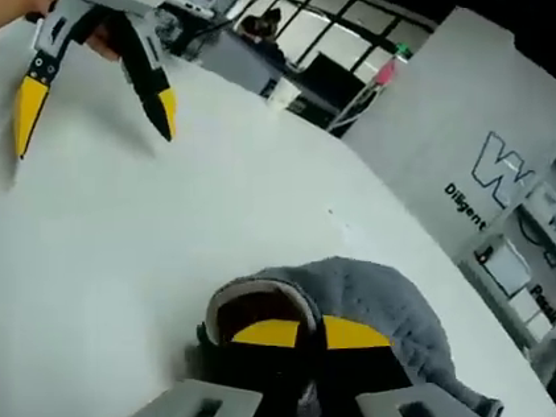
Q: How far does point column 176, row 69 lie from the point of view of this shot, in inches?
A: 19.6
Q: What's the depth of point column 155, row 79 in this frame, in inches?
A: 8.7
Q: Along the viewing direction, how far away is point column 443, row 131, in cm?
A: 219.9
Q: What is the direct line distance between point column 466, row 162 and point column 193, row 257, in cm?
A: 262.4
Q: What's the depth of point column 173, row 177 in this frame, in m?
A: 0.259
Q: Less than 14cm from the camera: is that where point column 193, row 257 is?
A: no
